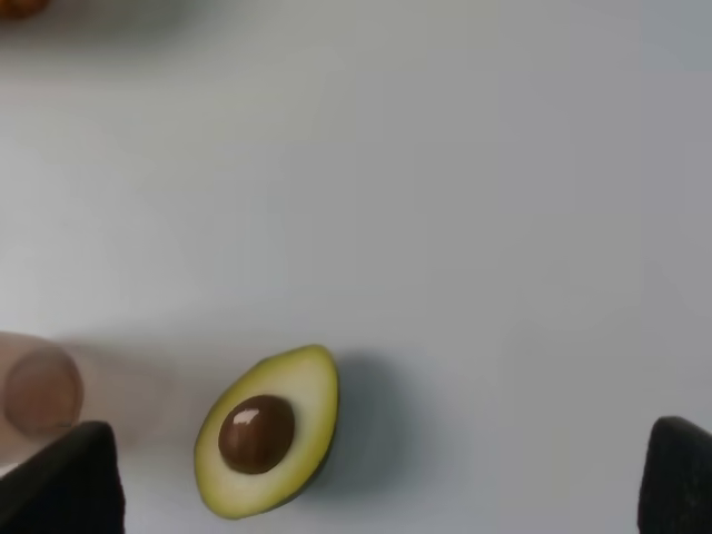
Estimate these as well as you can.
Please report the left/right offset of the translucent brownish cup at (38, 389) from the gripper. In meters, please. left: 0.145
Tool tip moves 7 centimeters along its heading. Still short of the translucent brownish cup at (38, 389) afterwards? yep
